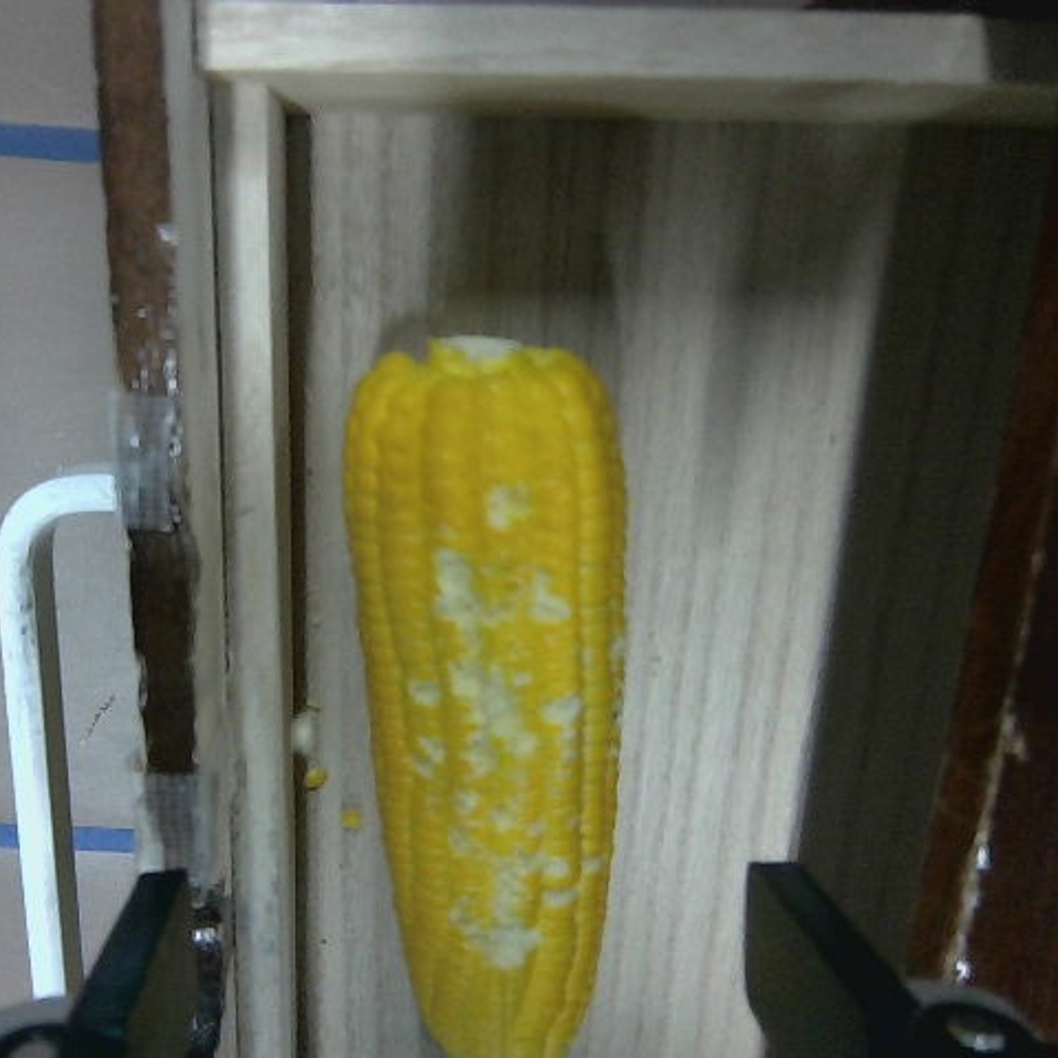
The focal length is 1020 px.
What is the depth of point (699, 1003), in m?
0.269
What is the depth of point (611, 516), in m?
0.183
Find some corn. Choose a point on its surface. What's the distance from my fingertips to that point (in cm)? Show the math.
Where the fingertips would meet: pixel (462, 899), depth ≈ 16.0 cm
Corn: pixel (481, 472), depth ≈ 17.8 cm
Forward = object depth − fingertip depth = 17.8 − 16.0 = 1.8 cm
Right of the fingertips ≈ 0.5 cm
Down from the fingertips ≈ -6.8 cm
Total distance = √(forward² + right² + down²) = √(1.8² + 0.5² + (-6.8)²) = 7.1 cm
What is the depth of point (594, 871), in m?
0.209
